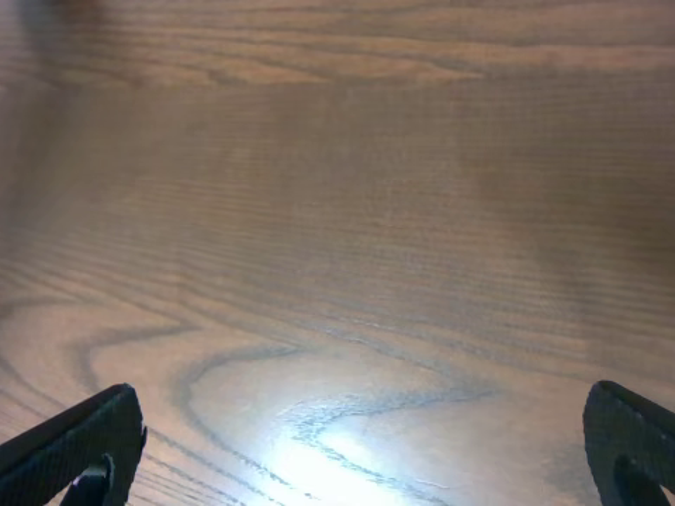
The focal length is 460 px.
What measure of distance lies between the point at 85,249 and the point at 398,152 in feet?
0.838

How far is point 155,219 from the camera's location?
13.48 inches

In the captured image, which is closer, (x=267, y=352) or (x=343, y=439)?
(x=343, y=439)

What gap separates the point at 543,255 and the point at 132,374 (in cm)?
27.7

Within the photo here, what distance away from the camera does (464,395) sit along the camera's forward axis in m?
0.237

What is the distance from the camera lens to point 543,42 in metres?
0.260

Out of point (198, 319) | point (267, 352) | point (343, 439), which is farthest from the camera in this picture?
point (198, 319)

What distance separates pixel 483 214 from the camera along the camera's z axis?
0.832 feet

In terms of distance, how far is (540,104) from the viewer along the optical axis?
25.4 centimetres

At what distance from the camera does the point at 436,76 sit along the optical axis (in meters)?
0.282

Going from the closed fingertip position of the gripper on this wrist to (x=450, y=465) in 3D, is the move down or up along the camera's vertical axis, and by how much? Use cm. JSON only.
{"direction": "down", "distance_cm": 7.5}

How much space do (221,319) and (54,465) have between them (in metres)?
0.230

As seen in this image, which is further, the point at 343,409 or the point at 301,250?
the point at 301,250

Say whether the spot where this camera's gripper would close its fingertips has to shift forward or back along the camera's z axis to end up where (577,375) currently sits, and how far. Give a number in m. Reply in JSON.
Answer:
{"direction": "forward", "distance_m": 0.125}

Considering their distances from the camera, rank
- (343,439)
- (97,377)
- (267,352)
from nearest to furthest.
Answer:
(343,439) < (267,352) < (97,377)

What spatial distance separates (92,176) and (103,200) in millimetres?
27

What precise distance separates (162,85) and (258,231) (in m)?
0.161

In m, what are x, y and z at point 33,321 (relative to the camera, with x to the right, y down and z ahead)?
(-0.240, 0.054, 0.368)

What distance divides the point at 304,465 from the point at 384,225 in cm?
14.7

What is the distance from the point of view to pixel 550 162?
245mm

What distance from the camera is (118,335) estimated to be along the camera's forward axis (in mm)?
332

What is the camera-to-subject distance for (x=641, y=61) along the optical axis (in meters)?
0.238

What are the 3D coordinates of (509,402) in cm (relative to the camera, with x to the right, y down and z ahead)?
(8.8, 7.6, 22.8)

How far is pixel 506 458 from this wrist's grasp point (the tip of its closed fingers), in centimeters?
16.6

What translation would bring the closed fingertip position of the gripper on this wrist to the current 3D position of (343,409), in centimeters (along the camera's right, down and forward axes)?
(0.0, 5.5, 16.5)

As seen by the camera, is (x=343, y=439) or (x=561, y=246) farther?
(x=343, y=439)

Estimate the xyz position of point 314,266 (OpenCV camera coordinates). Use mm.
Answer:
(-14, 8, 286)
